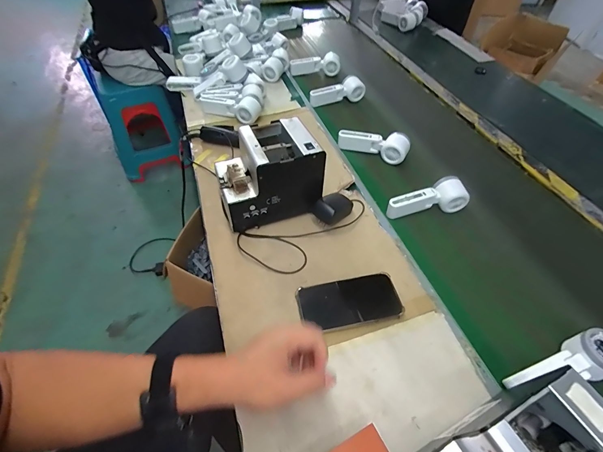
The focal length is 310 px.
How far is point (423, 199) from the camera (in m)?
0.598
